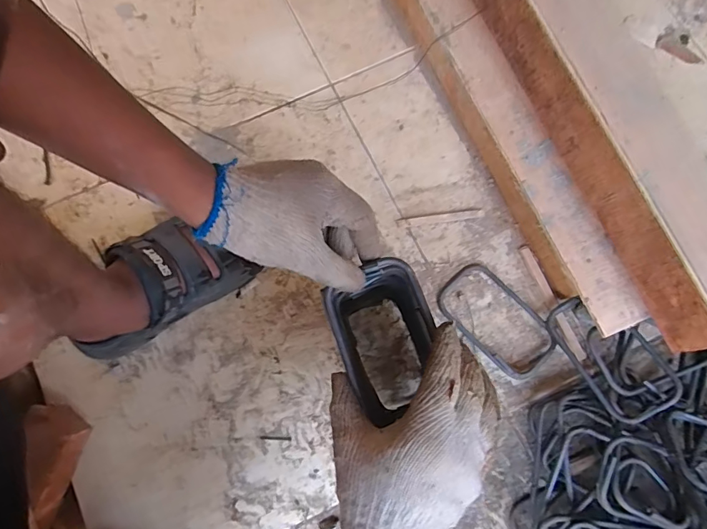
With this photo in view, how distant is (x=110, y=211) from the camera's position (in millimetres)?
600

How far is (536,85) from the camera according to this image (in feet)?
1.728

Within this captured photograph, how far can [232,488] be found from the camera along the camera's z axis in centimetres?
52.9

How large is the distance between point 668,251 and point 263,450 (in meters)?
0.495

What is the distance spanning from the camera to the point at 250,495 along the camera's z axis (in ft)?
1.732

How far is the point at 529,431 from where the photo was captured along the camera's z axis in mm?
541

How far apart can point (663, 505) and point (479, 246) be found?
13.80 inches

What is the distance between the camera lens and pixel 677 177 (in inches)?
19.22

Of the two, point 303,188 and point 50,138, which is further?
point 303,188

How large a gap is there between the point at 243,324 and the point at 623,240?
0.452m

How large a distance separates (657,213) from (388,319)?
31.2 centimetres

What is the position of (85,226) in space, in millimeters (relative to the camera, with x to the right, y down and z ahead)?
(-358, -51, 601)

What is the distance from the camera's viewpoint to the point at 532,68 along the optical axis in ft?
1.720

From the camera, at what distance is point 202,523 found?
1.707 ft

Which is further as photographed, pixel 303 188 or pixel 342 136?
pixel 342 136

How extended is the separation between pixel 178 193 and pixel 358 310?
31.5cm

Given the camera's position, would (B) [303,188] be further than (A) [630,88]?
No

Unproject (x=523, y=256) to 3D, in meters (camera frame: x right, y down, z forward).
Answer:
(0.221, -0.011, 0.584)

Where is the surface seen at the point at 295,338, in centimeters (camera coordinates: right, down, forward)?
(-7.4, 9.3, 56.7)

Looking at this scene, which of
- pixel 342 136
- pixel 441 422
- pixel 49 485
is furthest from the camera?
pixel 342 136

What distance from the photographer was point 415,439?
29.7 cm

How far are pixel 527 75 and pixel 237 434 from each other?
0.550 meters

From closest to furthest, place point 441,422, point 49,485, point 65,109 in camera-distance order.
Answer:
point 65,109 < point 441,422 < point 49,485
